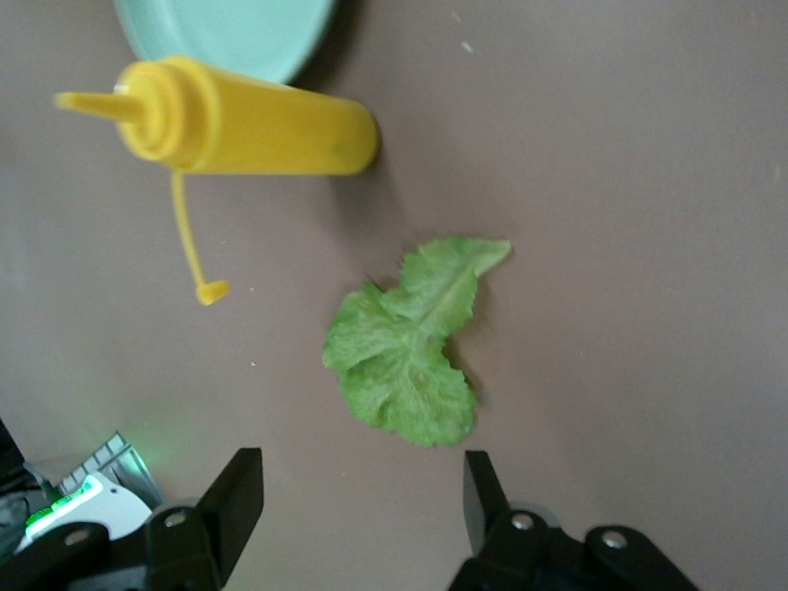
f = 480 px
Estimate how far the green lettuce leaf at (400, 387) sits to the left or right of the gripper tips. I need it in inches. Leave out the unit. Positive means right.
+0.6
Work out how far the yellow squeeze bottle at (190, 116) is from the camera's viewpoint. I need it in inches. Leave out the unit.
7.3
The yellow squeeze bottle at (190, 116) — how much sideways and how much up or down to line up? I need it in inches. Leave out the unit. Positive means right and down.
[-2.7, -5.0]
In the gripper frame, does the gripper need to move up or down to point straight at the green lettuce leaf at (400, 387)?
down
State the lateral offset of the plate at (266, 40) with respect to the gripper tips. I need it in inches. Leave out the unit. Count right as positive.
-3.0
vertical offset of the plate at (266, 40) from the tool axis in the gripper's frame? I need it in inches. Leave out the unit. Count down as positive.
-8.5
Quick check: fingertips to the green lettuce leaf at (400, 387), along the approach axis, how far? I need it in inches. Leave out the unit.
6.6
